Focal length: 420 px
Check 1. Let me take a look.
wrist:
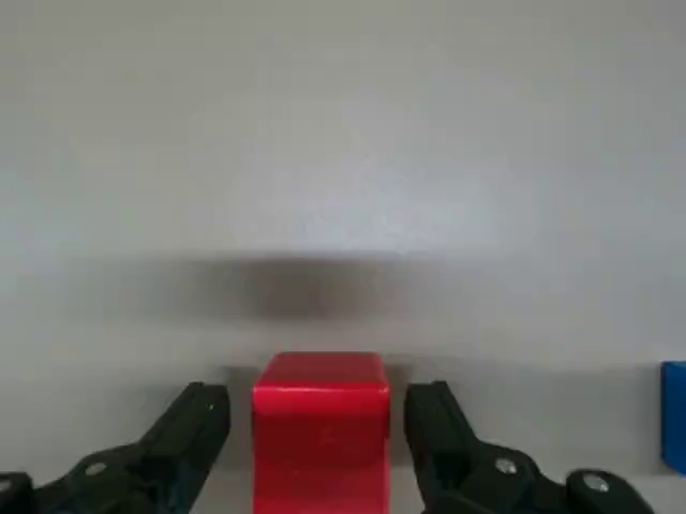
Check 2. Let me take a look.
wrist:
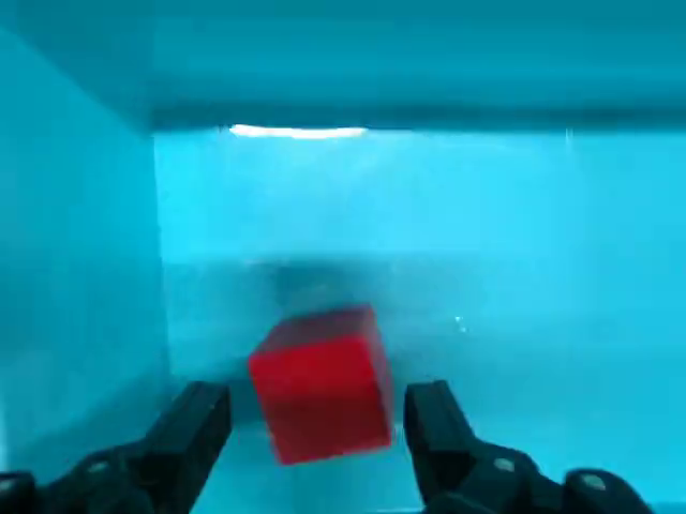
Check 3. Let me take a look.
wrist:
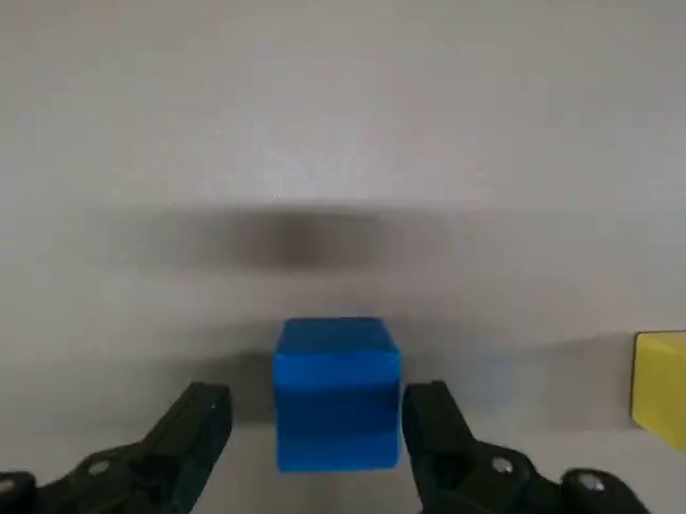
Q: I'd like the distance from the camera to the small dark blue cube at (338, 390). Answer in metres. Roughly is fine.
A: That's 0.16m.
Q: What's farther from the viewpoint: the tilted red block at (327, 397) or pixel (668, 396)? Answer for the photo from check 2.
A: Pixel (668, 396) is further.
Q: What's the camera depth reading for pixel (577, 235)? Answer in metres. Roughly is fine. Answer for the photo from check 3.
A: About 0.21m.
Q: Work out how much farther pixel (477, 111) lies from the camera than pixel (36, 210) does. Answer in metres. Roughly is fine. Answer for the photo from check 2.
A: It's 0.07m deeper.
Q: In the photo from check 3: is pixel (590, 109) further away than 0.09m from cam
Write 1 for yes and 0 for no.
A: 1
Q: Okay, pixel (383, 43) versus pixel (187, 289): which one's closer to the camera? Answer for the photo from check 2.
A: The nearer one is pixel (383, 43).
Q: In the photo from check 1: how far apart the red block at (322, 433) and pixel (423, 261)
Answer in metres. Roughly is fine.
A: The distance is about 0.09m.
